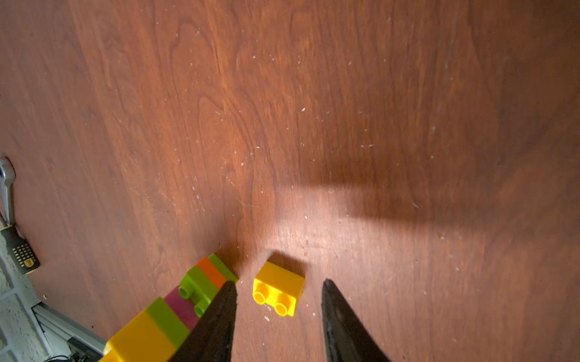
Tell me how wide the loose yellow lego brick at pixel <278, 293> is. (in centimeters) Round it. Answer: About 3 cm across.
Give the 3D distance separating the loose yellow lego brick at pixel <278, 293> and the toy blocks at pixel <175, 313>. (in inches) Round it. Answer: I get 3 in.
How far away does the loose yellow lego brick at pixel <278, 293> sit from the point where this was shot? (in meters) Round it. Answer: Looks like 0.13 m.
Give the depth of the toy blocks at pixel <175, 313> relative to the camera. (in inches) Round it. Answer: About 5 in from the camera.
